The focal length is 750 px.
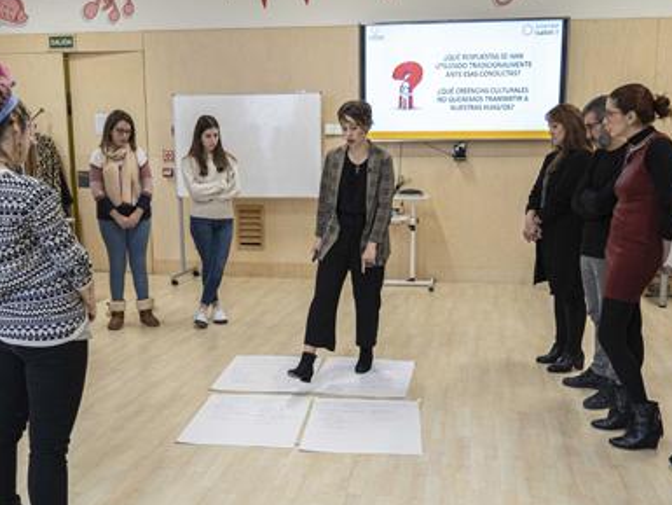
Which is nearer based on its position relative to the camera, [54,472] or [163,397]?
[54,472]

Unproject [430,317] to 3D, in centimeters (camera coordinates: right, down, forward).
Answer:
(67, 46, 529)

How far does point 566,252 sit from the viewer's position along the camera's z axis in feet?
12.5

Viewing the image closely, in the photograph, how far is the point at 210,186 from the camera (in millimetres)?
4885

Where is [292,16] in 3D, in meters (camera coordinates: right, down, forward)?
(-0.37, -2.01, 6.46)

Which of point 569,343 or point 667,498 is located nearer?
point 667,498

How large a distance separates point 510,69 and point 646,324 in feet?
7.66

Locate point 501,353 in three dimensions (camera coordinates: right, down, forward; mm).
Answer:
(985, 601, 4409)

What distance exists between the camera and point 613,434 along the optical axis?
320cm

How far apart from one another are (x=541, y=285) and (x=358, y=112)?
3332 millimetres

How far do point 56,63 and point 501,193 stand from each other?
4141mm

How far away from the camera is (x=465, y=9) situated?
6163mm

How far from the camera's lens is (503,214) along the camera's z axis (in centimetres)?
640

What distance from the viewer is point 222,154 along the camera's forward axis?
498cm

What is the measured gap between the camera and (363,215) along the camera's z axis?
3.67m

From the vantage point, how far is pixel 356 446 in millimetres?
3073

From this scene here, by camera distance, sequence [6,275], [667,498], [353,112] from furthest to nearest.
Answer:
[353,112] > [667,498] > [6,275]

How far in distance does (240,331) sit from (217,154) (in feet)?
3.84

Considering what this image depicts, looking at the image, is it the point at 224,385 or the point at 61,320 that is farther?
the point at 224,385

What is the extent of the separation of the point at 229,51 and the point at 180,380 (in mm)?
3583

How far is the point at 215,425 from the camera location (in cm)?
332

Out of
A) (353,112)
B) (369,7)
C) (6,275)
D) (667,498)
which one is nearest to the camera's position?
(6,275)

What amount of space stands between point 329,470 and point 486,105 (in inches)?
163
